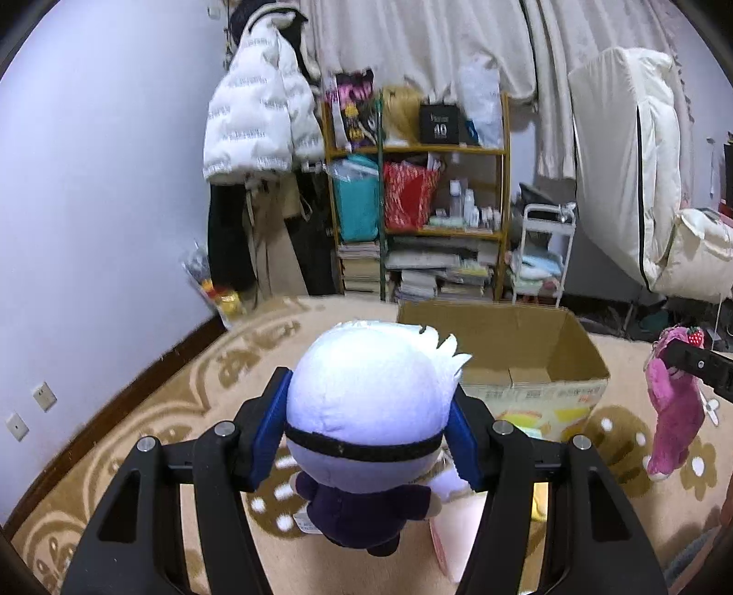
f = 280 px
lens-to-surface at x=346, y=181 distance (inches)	38.4
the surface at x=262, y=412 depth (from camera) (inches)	3.2
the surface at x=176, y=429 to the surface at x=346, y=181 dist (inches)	36.5
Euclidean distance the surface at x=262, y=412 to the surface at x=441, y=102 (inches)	46.8
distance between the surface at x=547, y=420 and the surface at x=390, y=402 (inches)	10.5
